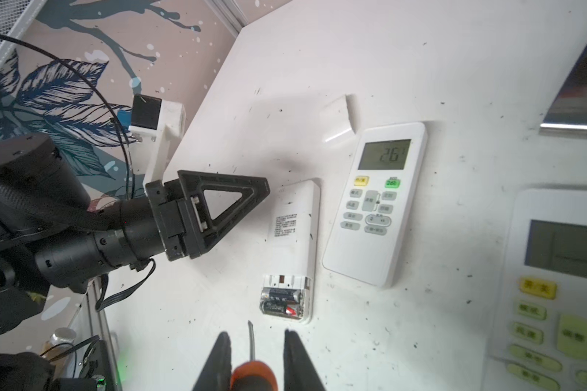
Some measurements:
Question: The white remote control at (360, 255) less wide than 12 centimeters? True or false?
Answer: true

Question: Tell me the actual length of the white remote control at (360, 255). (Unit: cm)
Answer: 12.8 centimeters

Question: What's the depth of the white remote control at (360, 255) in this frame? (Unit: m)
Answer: 0.189 meters

